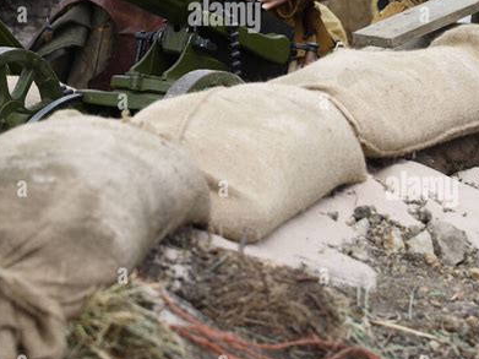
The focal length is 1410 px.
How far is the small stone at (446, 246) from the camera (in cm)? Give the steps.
Endpoints: (448, 222), (448, 266)
Real span: about 14.1 cm
Span in the image = 266 - 222 = 44 px
Depth = focal length * real span / span in the image = 1410 * 14.1 / 44 = 451.8 cm
